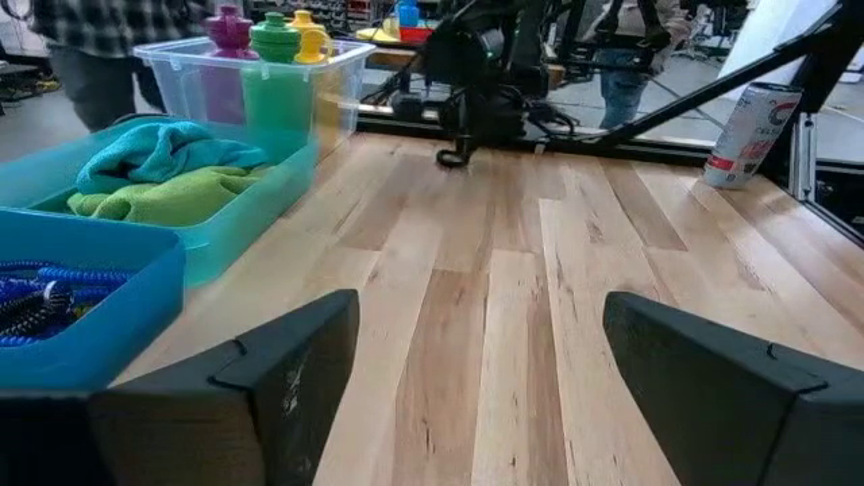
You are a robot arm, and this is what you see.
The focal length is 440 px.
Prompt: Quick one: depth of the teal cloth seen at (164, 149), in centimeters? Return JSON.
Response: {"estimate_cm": 44.7}

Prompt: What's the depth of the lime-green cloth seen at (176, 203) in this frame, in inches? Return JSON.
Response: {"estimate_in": 15.8}

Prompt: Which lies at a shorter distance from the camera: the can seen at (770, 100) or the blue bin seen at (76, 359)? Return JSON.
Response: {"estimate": "blue bin"}

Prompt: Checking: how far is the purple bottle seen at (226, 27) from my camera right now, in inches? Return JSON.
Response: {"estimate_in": 22.7}

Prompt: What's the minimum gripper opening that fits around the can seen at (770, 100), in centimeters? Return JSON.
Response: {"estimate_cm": 8.1}

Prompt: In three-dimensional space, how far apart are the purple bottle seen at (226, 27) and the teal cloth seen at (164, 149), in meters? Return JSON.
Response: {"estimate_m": 0.230}

